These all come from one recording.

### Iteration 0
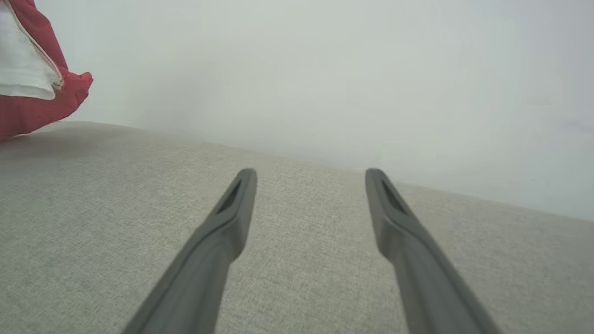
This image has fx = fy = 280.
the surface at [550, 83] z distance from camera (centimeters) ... 36.0
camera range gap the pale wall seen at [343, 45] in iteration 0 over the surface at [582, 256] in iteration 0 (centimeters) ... 22.4

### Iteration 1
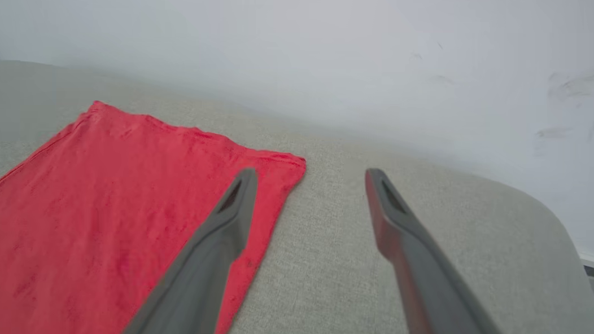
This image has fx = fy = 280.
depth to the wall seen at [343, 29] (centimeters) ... 44.4
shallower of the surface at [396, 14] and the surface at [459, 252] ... surface at [459, 252]
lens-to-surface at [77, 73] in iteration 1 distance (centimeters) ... 52.7
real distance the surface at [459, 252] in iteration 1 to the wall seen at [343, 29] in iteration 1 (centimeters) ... 37.0
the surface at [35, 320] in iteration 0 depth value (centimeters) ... 17.3
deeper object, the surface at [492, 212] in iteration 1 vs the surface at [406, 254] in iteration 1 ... surface at [492, 212] in iteration 1
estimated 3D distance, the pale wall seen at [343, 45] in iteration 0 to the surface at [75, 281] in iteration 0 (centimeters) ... 44.8
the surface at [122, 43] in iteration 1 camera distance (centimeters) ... 62.1
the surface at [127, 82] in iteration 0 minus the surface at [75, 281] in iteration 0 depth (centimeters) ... 48.9
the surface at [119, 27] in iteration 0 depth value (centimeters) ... 62.5
